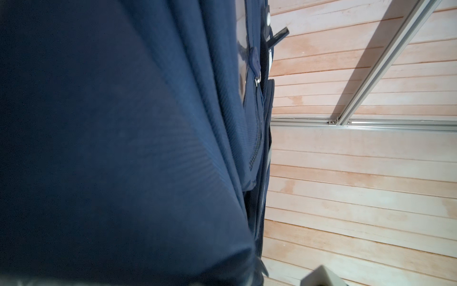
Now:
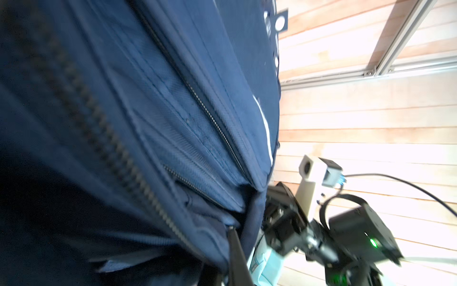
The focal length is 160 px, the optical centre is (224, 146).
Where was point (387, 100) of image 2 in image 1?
[347, 147]
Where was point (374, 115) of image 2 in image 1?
[337, 159]
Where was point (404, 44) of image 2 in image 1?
[360, 102]
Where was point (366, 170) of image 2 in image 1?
[332, 210]
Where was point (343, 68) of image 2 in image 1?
[312, 114]
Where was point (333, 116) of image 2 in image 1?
[304, 155]
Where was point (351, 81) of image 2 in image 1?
[318, 126]
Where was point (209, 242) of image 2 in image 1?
moved
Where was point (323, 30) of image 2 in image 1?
[300, 78]
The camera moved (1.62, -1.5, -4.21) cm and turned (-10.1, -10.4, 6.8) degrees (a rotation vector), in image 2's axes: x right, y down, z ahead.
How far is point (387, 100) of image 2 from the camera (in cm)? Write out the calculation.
Same point in image 1: (347, 147)
Lens distortion: small
Corrected for the turn = (347, 147) rotated by (10.1, 10.4, -6.8) degrees = (403, 96)
Shift in x = 403 - 387 = 16 px
Pixels from centre = 403 - 224 = 179 px
Depth = (focal length × move right - pixels from centre × move ahead) / shift = (160 × 1.62 - 179 × (-4.21)) / 16 = (259.2 - (-753.59)) / 16 = 1012.79 / 16 = 63.3 cm
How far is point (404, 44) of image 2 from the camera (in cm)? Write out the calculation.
Same point in image 1: (360, 102)
Lens distortion: small, but non-square pixels can throw off triangulation
Estimated depth ≈ 48.3 cm
